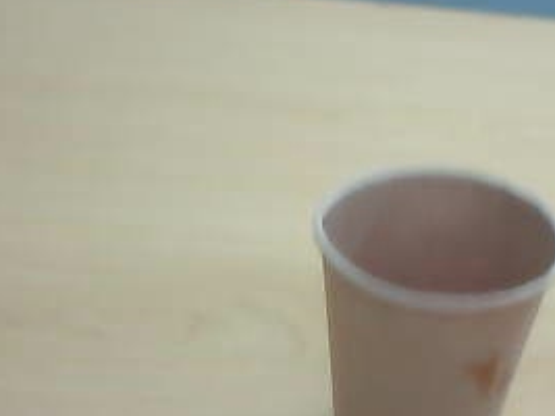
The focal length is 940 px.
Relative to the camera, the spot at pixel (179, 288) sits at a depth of 40.2 centimetres.
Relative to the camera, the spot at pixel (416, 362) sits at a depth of 26.0 centimetres.
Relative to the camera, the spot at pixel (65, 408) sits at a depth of 34.3 centimetres.
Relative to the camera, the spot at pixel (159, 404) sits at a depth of 34.4 centimetres.
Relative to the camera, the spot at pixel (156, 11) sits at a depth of 66.2 centimetres.
